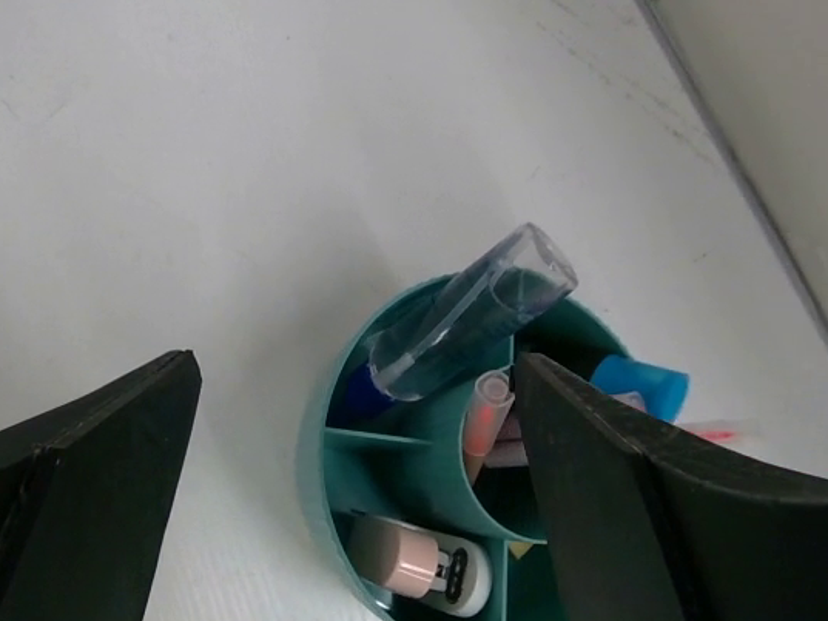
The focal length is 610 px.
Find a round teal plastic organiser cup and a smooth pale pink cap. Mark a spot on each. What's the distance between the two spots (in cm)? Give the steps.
Round teal plastic organiser cup: at (395, 467), depth ≈ 26.9 cm
Smooth pale pink cap: at (392, 555), depth ≈ 21.6 cm
Difference across the image ≈ 1.6 cm
Depth difference = 26.9 − 21.6 = 5.3 cm
Distance = √(difference across the image² + depth difference²) = √(1.6² + 5.3²) = 5.5 cm
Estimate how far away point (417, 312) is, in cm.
24.3
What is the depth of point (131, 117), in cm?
33.3
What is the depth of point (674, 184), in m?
0.42
